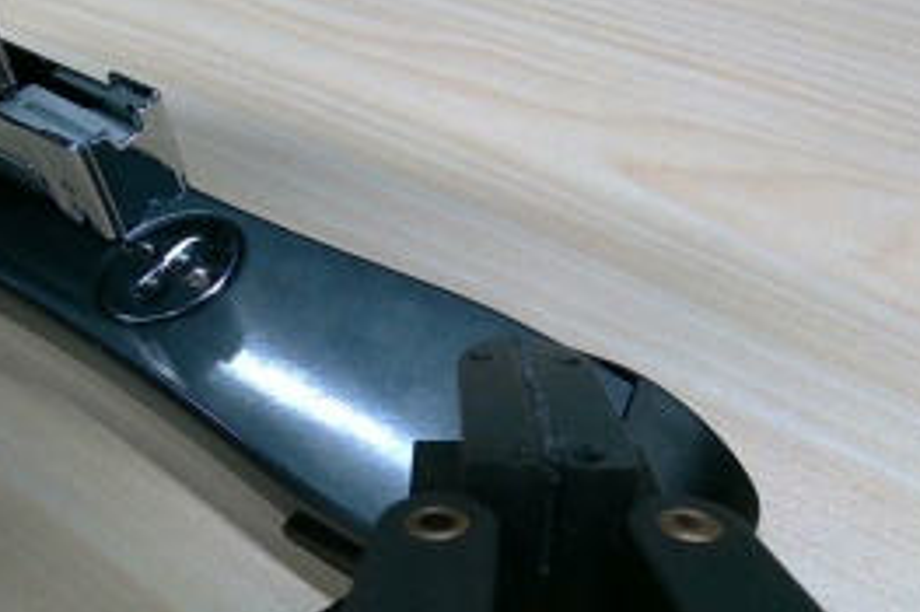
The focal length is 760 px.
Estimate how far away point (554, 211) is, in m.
0.17
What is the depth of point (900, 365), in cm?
14.1
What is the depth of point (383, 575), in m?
0.06
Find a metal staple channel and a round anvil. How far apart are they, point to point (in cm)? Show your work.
Metal staple channel: at (68, 127), depth ~ 12.0 cm
Round anvil: at (169, 267), depth ~ 13.1 cm
Gap in the image plane ~ 2.4 cm
Depth gap = 13.1 - 12.0 = 1.1 cm
Total distance = sqrt(gap in the image plane**2 + depth gap**2) = sqrt(2.4**2 + 1.1**2) = 2.6 cm
